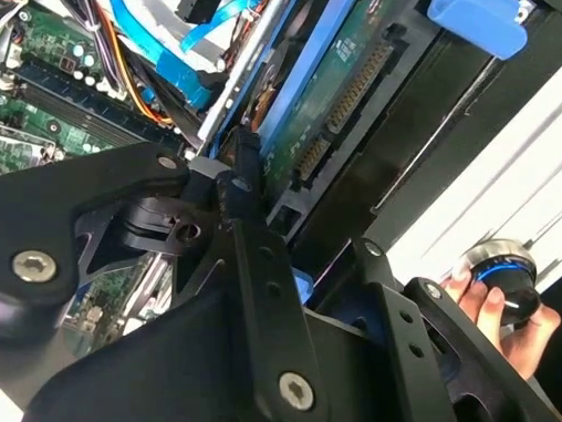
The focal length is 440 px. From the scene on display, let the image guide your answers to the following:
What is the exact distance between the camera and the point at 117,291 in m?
0.436

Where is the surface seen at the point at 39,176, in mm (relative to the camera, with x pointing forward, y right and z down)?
(80, -46, -6)

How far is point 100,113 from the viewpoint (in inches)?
12.15

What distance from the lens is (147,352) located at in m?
0.065

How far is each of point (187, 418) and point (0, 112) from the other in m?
0.360

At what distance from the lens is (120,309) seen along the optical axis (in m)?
0.383

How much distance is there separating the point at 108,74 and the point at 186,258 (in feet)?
0.708

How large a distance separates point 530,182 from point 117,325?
38.6cm

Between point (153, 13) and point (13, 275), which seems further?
point (153, 13)

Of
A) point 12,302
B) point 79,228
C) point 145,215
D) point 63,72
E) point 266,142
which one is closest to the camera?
point 12,302

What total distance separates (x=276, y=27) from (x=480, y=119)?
91mm

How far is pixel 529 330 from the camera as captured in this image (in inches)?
17.14

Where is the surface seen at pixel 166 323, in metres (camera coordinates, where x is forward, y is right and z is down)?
(0.071, -0.019, 0.018)

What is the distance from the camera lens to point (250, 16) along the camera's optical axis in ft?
0.803

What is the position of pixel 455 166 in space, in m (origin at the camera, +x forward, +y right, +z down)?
(0.190, 0.073, -0.019)

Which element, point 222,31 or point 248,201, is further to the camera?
point 222,31

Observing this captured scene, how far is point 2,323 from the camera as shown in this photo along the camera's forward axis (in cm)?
5.9

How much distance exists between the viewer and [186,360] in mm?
67

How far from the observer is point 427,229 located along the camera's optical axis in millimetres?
425

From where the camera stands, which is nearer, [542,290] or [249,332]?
[249,332]

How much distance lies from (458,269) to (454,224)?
0.151 feet

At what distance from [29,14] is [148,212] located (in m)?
0.282

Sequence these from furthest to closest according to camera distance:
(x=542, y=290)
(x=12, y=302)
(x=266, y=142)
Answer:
1. (x=542, y=290)
2. (x=266, y=142)
3. (x=12, y=302)
